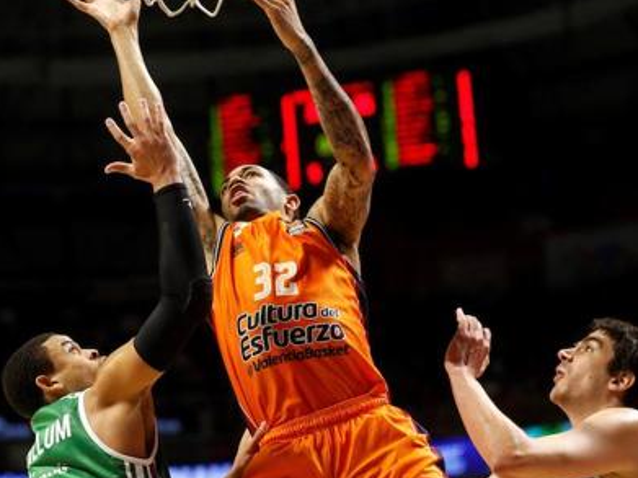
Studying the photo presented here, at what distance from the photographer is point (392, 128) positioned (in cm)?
1405

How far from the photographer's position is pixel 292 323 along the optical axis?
4743mm

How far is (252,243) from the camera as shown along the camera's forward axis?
496 cm

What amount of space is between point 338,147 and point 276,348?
766mm

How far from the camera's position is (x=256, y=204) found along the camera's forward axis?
17.1 feet

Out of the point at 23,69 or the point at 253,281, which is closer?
the point at 253,281

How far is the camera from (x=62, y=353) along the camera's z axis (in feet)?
15.5

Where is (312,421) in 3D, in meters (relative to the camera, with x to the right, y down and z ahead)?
(-0.02, 0.63, 4.69)

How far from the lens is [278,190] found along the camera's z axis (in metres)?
5.34

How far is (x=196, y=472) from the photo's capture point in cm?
1716

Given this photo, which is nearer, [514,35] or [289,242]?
[289,242]

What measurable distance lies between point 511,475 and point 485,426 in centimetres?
17

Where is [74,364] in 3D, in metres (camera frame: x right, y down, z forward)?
(-0.84, 0.43, 4.70)

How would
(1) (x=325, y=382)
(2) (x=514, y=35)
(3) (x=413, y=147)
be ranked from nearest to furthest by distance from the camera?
1. (1) (x=325, y=382)
2. (3) (x=413, y=147)
3. (2) (x=514, y=35)

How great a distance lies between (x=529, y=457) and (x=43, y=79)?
13.7 meters

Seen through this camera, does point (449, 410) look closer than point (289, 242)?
No

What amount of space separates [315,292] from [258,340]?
0.86ft

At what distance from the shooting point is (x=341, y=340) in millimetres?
4746

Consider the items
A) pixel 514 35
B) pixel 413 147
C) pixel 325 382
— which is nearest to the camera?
pixel 325 382

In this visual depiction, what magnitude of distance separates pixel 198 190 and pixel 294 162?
8807 millimetres

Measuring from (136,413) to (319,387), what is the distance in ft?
2.33

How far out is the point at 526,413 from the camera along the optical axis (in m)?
15.8

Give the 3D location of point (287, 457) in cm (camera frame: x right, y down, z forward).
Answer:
(-11, 74, 464)
